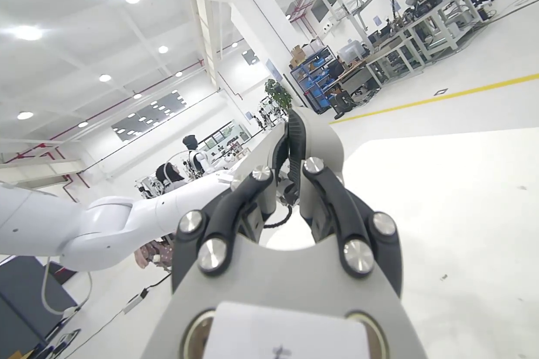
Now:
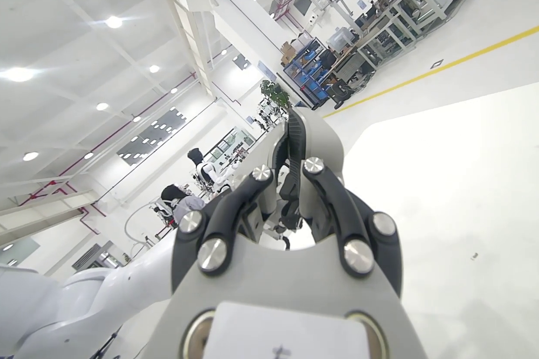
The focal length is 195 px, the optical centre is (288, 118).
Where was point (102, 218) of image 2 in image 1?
[85, 188]
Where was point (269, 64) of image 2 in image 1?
[278, 64]
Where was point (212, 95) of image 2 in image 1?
[215, 85]
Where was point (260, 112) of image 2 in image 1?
[261, 110]
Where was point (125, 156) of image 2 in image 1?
[119, 131]
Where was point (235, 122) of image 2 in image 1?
[234, 115]
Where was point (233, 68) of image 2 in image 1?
[241, 62]
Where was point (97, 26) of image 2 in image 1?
[115, 0]
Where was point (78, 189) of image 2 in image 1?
[66, 156]
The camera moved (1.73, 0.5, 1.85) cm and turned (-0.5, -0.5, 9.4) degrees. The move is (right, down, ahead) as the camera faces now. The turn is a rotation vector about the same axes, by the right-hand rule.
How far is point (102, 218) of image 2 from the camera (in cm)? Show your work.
In image 1: (85, 188)
Lens distortion: small
Corrected for the turn = (85, 188) rotated by (0.5, 0.5, -9.4) degrees = (103, 217)
Disparity in x = 103 - 102 = 1 px, too small to triangulate
Depth ~ 564.1 cm
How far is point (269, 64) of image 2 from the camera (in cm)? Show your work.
In image 1: (278, 64)
Lens distortion: small
Corrected for the turn = (278, 64) rotated by (0.5, 0.5, -9.4) degrees = (271, 64)
Disparity in x = 271 - 269 = 2 px, too small to triangulate
Depth ~ 440.4 cm
